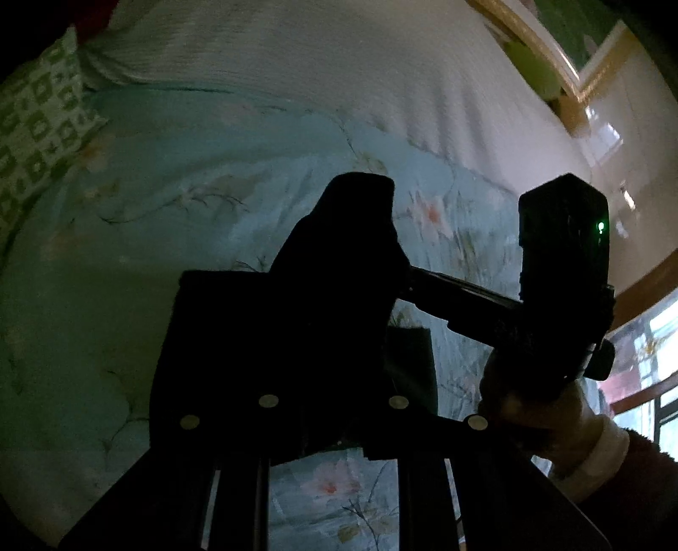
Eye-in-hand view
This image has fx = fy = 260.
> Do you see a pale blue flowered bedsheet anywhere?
Yes.
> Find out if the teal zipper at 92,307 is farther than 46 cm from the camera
This photo doesn't show any teal zipper.
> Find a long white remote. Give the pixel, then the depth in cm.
This image doesn't seem to have a long white remote in it.
